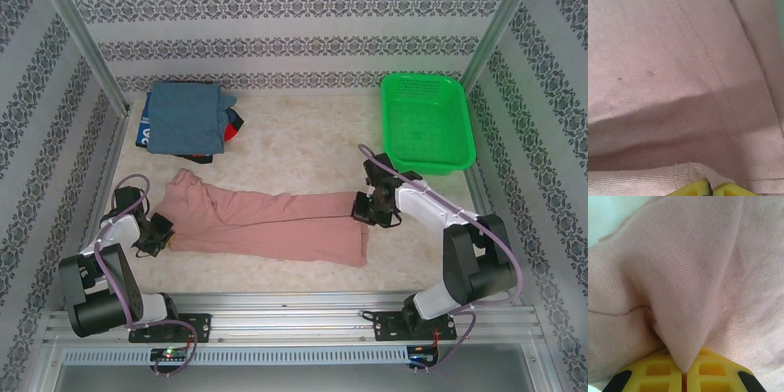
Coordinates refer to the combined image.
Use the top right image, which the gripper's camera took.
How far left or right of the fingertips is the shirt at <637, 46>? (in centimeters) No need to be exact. left: 4
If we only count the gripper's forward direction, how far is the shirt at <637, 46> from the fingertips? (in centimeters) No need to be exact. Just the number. 6
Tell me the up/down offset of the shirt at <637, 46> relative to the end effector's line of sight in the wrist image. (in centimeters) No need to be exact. up: 4
